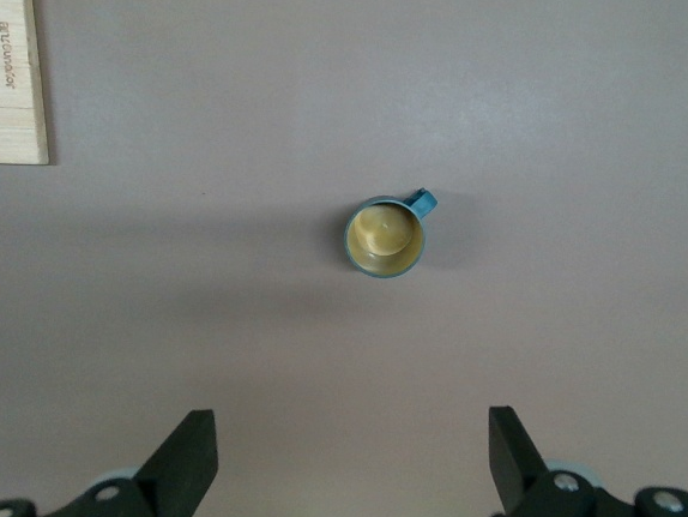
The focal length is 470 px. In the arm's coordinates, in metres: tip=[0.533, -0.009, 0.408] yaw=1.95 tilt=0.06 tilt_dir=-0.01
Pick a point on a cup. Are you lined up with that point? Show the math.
Cup: pixel (386, 229)
Going straight down, the gripper lands at: (380, 236)
Offset right in the picture ~ 0.007 m
Offset up in the picture ~ 0.008 m
Picture right, in the arm's axes = (cos(yaw), sin(yaw)) = (cos(1.95), sin(1.95)) = (-0.370, 0.929)
Picture up, in the arm's axes = (-sin(yaw), cos(yaw)) = (-0.929, -0.370)
Move = offset right * picture right + offset up * picture up = 0.007 * (-0.370, 0.929) + 0.008 * (-0.929, -0.370) = (-0.010, 0.004) m
New position = tip + move = (0.533, -0.009) + (-0.010, 0.004) = (0.523, -0.005) m
Length of the move = sqrt((-0.010)**2 + 0.004**2) = 0.011 m
Lined up (within 0.02 m)? 0.011 < 0.02, so yes
